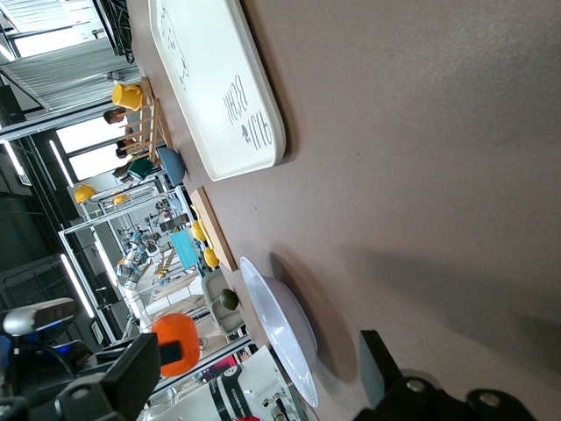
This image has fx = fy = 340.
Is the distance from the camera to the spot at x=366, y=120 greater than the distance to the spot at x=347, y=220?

No

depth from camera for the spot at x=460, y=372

179 millimetres

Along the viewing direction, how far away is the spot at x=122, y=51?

1162 millimetres

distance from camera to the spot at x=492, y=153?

113 millimetres

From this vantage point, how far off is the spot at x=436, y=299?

172 millimetres

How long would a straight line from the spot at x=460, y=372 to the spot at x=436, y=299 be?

44 millimetres

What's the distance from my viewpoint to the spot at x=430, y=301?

178 millimetres

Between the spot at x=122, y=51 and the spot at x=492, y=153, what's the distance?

1333 millimetres

